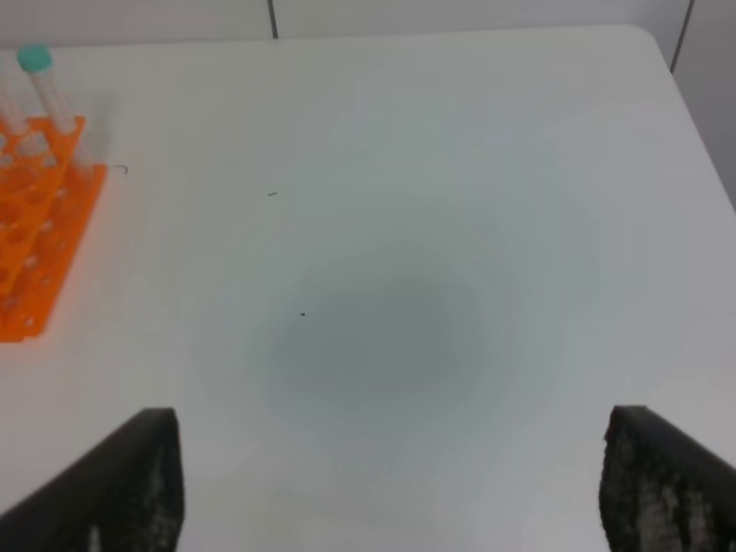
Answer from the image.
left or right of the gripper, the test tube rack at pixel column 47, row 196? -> I'm going with left.
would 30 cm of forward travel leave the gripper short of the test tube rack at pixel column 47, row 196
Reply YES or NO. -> YES
